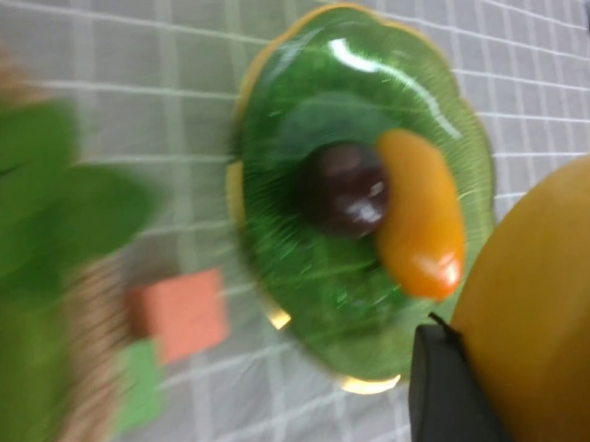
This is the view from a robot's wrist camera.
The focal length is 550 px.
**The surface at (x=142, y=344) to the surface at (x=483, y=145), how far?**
30.7 centimeters

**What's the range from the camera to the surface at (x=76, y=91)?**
29.6 centimeters

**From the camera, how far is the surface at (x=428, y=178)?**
35.8 centimeters

